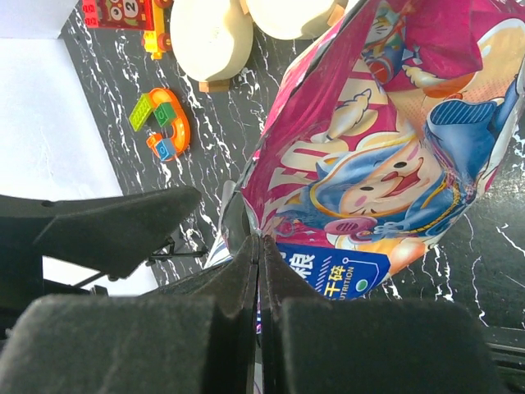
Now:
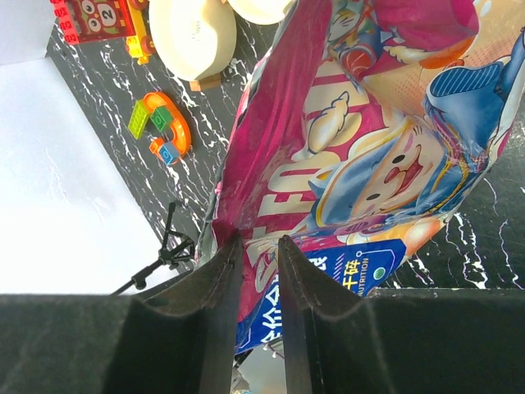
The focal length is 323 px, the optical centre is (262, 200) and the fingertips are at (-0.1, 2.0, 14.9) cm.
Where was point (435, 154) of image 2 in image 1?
[434, 171]
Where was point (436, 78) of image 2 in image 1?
[437, 107]
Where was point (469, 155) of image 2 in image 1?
[461, 183]
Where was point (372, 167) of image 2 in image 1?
[375, 164]
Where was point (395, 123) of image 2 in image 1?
[405, 130]
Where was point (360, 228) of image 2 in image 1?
[350, 230]
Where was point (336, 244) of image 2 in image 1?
[325, 244]
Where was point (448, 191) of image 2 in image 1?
[437, 213]
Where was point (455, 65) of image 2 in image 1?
[455, 97]
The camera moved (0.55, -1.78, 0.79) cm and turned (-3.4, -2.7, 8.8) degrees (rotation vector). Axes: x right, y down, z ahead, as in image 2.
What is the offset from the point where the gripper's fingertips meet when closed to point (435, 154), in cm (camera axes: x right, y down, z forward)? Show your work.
Match in image 1: (434, 171)
Lens distortion: small
Corrected for the turn = (434, 171) rotated by (3.4, 2.7, -8.8) degrees = (448, 122)
Shift in y = 122 - 154 = -32 px
Pixels from centre = 122 - 200 = -78 px
Depth = (focal length × move down - pixels from centre × move ahead) / shift = (323 × (-1.78) - (-78) × 0.79) / (-32) = (-574.94 - (-61.62)) / (-32) = -513.32 / (-32) = 16.0 cm
Right of the camera = (x - centre x) × depth / focal length = (435 - 262) × 16.0 / 323 = 8.6 cm
Down from the camera = (y - centre y) × depth / focal length = (154 - 200) × 16.0 / 323 = -2.3 cm
From the fingertips = (right, down, depth) - fingertips = (8.6, -2.3, 16.0) - (-0.1, 2.0, 14.9) = (8.7, -4.3, 1.1) cm
Is that point where the fingertips would close? no
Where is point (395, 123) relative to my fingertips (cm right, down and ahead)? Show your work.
Match in image 1: (405, 130)
Lens distortion: small
Corrected for the turn = (405, 130) rotated by (3.4, 2.7, -8.8) degrees = (412, 85)
Shift in y = 85 - 123 = -38 px
Pixels from centre = 85 - 200 = -115 px
Depth = (focal length × move down - pixels from centre × move ahead) / shift = (323 × (-1.78) - (-115) × 0.79) / (-38) = (-574.94 - (-90.85)) / (-38) = -484.09 / (-38) = 12.7 cm
Right of the camera = (x - centre x) × depth / focal length = (395 - 262) × 12.7 / 323 = 5.2 cm
Down from the camera = (y - centre y) × depth / focal length = (123 - 200) × 12.7 / 323 = -3.0 cm
From the fingertips = (right, down, depth) - fingertips = (5.2, -3.0, 12.7) - (-0.1, 2.0, 14.9) = (5.3, -5.0, -2.2) cm
Is that point where the fingertips would close? no
